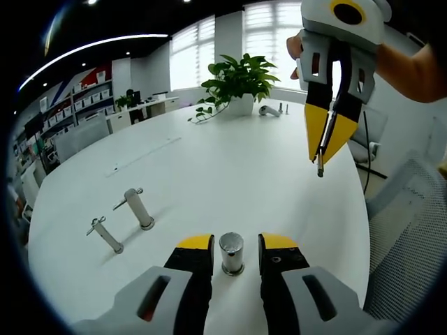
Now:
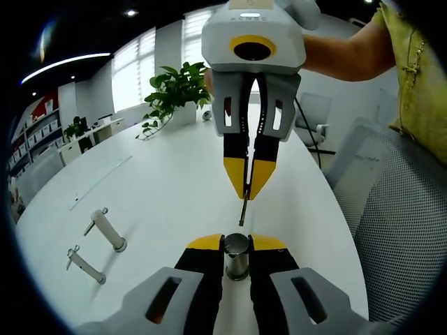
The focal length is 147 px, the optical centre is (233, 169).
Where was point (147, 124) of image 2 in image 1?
[201, 109]
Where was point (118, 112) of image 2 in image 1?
[174, 90]
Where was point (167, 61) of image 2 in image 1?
[227, 50]
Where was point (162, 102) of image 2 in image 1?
[219, 90]
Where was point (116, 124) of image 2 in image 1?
[171, 102]
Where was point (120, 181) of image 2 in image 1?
[164, 160]
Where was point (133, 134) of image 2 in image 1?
[186, 116]
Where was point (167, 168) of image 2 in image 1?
[215, 157]
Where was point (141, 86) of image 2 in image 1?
[200, 70]
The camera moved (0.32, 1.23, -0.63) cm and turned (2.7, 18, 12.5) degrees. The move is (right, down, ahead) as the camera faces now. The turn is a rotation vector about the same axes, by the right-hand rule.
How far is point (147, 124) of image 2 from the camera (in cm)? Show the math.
In image 1: (201, 109)
Lens distortion: too large to triangulate
Estimated depth ~ 56.7 cm
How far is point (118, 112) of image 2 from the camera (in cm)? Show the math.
In image 1: (174, 90)
Lens distortion: too large to triangulate
Estimated depth ~ 263.5 cm
